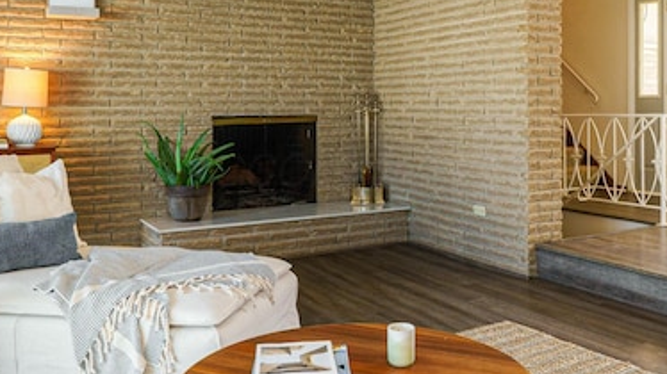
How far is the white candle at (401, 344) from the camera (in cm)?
200.4
